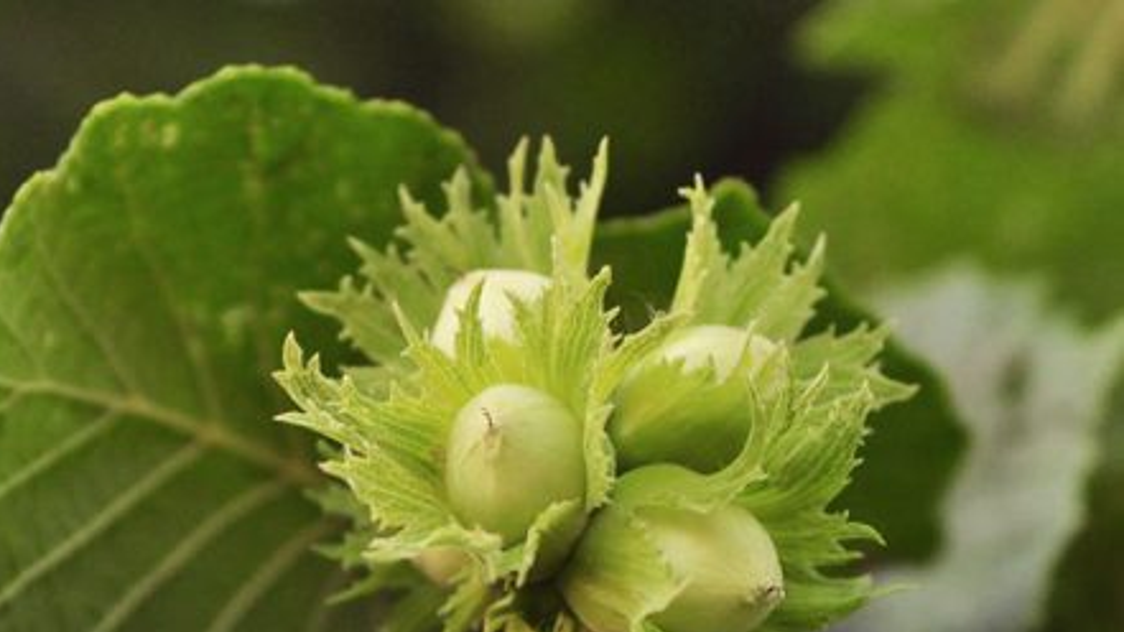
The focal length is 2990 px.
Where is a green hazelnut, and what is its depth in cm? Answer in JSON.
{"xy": [671, 564], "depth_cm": 25.8}
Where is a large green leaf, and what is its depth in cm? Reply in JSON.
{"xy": [144, 490], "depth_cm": 31.3}
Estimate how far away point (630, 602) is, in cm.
25.9
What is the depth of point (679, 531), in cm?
26.0
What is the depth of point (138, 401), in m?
0.31
